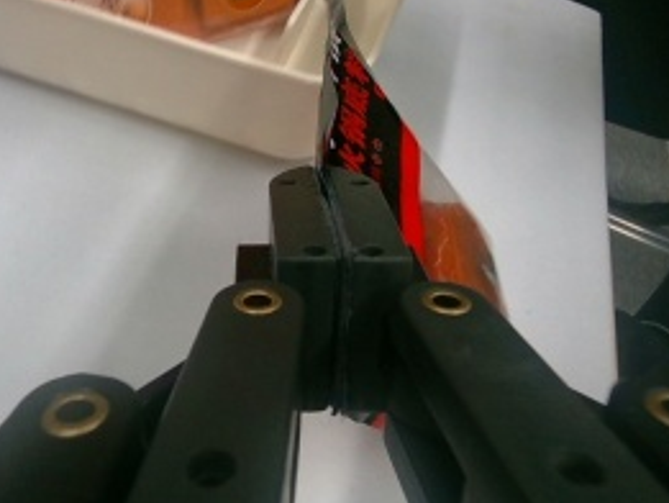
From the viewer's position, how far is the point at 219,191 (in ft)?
0.730

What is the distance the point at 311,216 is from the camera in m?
0.105

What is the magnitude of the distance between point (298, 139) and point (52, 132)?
0.101m

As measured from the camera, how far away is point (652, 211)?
130.3cm

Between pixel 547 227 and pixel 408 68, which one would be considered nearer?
pixel 547 227

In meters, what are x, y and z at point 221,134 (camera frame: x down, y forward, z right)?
(-0.048, 0.225, -0.047)

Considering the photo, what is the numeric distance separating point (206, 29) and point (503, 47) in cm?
18.7

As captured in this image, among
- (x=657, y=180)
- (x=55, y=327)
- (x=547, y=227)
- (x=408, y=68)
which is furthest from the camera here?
(x=657, y=180)

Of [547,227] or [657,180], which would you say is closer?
[547,227]

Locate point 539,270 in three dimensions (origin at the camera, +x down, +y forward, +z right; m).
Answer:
(0.008, 0.247, 0.087)

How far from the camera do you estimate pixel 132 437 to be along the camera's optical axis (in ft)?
0.193

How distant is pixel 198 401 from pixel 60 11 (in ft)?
0.585

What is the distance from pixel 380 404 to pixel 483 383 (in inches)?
1.28

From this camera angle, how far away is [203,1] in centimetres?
23.8

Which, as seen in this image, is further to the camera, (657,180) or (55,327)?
(657,180)

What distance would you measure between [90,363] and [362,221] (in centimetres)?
11.5

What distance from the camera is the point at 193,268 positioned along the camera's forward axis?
0.200m

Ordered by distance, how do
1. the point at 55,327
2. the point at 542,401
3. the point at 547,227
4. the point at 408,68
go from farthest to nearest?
the point at 408,68, the point at 547,227, the point at 55,327, the point at 542,401

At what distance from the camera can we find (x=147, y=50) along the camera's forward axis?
0.192m

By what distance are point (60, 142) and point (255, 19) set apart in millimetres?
111

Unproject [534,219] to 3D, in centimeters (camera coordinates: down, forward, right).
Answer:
(-1.5, 26.4, 9.1)

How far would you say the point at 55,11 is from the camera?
0.605ft

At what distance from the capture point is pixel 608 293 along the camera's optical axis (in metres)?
0.250
